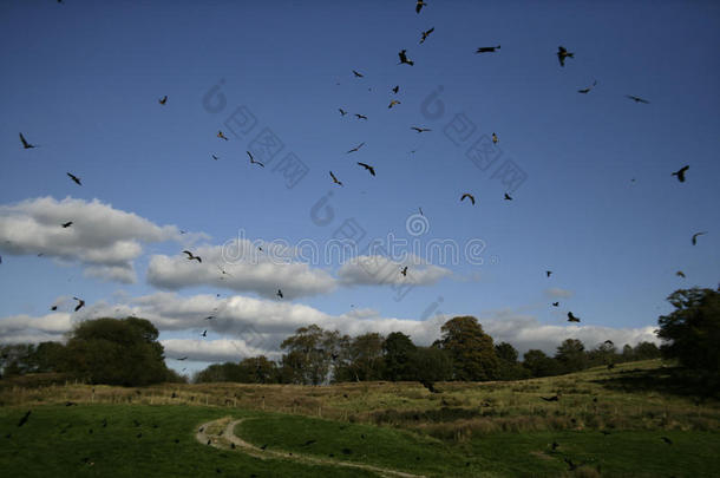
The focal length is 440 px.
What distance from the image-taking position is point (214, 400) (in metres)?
61.9

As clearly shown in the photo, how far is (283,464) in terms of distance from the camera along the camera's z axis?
94.8 feet

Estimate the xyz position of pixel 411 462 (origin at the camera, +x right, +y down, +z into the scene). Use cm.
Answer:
(368, 1601, 3164)

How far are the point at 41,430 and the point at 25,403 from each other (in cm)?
1607

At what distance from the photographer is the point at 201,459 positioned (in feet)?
94.5

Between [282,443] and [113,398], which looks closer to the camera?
[282,443]

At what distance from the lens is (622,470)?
2820 centimetres

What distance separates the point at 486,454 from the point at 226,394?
169 feet

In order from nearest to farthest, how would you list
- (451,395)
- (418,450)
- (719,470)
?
(719,470) → (418,450) → (451,395)

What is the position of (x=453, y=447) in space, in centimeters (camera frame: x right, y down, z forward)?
(767, 1708, 3606)

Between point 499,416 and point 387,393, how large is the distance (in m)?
30.4

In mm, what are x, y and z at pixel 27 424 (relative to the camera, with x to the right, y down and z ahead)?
(-27713, 15456, 36781)

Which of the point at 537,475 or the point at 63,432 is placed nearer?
the point at 537,475

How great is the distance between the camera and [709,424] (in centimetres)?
3988

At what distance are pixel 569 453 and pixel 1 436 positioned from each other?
42.0 meters

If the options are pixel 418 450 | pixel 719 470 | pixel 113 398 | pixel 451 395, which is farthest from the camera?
pixel 451 395

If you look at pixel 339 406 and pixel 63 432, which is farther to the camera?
pixel 339 406

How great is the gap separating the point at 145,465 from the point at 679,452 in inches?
1432

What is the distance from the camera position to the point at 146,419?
4097 cm

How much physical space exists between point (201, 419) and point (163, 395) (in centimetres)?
2341

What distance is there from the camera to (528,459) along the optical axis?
31.4m

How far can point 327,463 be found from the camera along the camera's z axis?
1190 inches

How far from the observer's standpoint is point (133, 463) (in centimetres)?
2795
